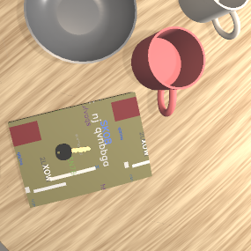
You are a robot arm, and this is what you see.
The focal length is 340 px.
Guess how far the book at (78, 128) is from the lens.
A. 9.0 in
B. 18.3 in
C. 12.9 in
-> B.
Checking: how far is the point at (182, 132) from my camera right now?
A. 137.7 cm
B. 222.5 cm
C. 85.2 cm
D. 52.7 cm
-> D.
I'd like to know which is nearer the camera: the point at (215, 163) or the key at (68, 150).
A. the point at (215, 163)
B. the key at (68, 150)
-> B.
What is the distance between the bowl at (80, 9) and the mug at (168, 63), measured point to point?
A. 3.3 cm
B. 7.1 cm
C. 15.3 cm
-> C.
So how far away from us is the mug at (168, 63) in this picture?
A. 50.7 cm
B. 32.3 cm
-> A.
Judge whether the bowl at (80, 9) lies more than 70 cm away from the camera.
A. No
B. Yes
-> A.
